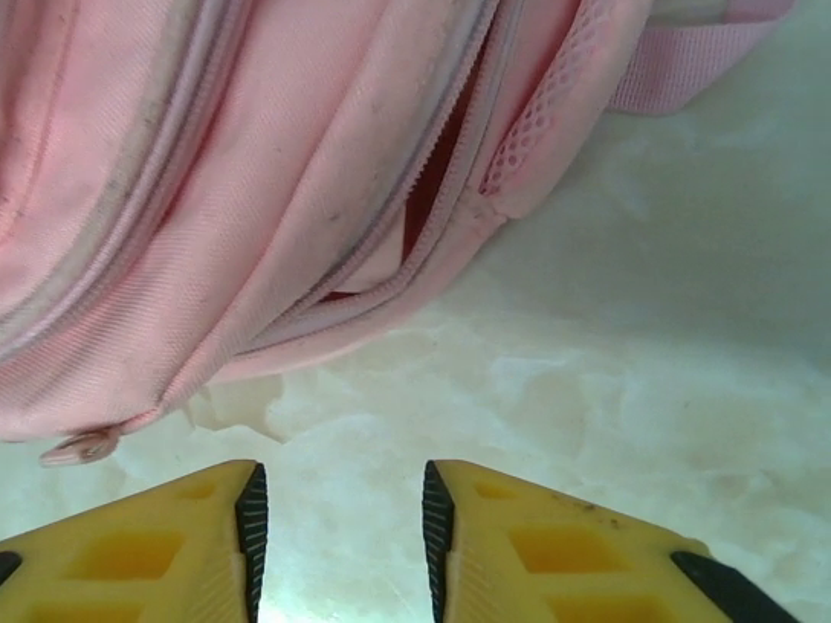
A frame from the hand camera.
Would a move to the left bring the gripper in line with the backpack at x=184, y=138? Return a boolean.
true
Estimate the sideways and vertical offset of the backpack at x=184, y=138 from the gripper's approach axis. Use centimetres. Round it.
left: 3 cm, up: 4 cm
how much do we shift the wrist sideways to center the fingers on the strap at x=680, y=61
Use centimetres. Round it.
right: 10 cm
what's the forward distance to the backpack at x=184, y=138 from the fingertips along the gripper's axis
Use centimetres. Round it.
4 cm
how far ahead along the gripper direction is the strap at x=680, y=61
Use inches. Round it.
5 in
